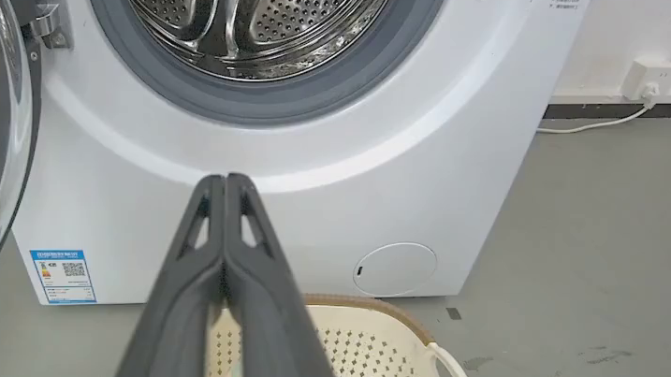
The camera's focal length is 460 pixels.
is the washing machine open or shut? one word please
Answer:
open
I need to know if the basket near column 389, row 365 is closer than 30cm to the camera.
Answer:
no
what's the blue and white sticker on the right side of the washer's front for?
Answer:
it's on the lower left, and looks like an energy label
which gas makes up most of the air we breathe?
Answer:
nitrogen
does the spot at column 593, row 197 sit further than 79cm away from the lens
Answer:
yes
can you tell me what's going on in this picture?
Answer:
a dark gripper is pointing toward a white front-loading washing machine, with a cream-coloured basket with holes on the grey floor in front of it.
